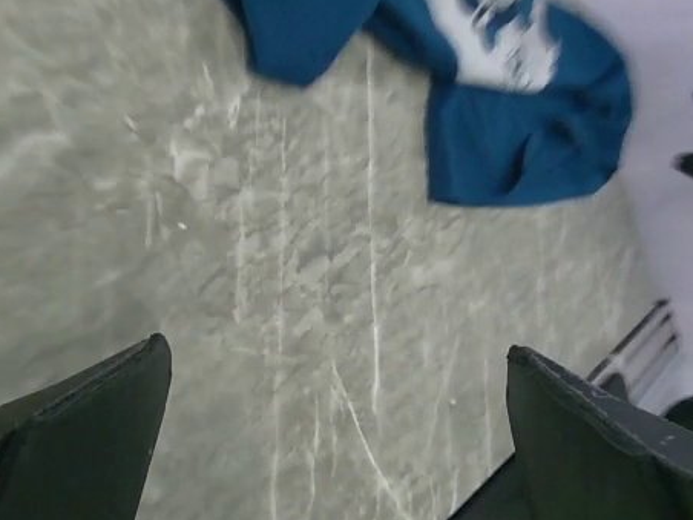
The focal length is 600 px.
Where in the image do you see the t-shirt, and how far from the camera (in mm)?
(485, 51), 477 mm

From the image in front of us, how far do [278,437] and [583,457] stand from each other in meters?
0.266

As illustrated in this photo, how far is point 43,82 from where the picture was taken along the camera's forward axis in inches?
11.00

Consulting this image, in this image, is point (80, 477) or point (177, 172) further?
point (177, 172)

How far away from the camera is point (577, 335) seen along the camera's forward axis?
0.594m

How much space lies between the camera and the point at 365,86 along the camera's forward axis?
42.7 cm

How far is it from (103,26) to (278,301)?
0.169m

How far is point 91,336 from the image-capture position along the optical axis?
0.912ft

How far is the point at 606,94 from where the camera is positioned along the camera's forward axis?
634 mm

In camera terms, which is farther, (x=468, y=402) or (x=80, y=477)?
(x=468, y=402)

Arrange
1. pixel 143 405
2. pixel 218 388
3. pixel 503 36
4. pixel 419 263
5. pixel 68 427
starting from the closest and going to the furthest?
pixel 68 427
pixel 143 405
pixel 218 388
pixel 419 263
pixel 503 36

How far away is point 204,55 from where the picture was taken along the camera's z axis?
1.117 feet

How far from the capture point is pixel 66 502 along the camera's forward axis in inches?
3.81

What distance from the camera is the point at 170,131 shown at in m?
0.320

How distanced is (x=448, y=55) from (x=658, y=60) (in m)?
0.381

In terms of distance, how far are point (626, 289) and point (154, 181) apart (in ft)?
1.883

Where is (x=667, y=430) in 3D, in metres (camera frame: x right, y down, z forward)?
(0.050, 0.026, 0.090)

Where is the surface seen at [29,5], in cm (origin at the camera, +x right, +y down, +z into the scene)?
(-14.5, -11.6, 28.0)
